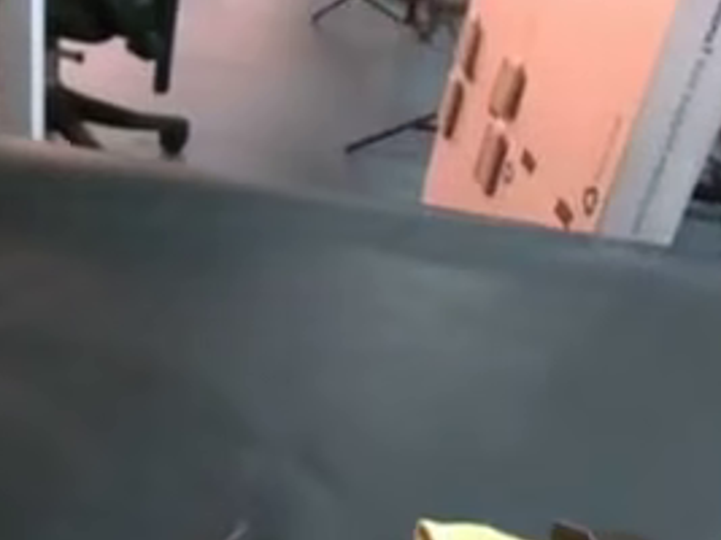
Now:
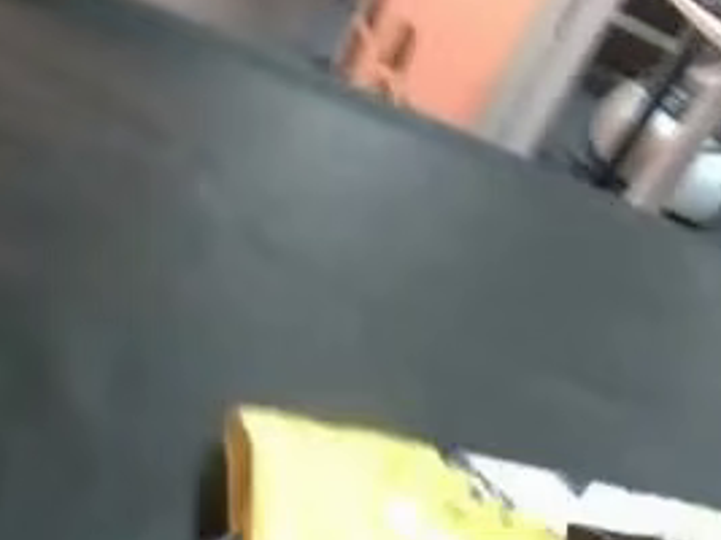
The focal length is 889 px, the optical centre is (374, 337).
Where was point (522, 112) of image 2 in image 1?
[675, 139]
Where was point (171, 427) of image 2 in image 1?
out of view
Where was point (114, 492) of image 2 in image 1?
out of view
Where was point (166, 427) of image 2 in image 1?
out of view
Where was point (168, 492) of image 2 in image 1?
out of view
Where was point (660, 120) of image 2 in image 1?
out of view
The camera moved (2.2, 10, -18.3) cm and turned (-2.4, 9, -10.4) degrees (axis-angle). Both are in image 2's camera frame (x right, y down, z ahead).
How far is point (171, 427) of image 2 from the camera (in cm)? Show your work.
Match in image 1: out of view, so can't triangulate
Depth ≈ 30.0 cm
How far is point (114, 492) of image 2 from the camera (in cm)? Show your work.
Match in image 1: out of view, so can't triangulate
Depth ≈ 27.0 cm
